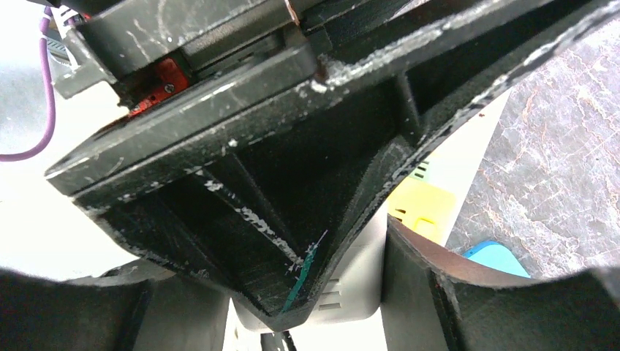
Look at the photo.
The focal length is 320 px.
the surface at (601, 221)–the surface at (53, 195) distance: 56.6 cm
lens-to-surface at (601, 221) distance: 27.1 cm
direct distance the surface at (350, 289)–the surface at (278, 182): 5.3 cm
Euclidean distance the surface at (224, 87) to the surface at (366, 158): 3.6 cm
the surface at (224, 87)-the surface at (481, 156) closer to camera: the surface at (224, 87)
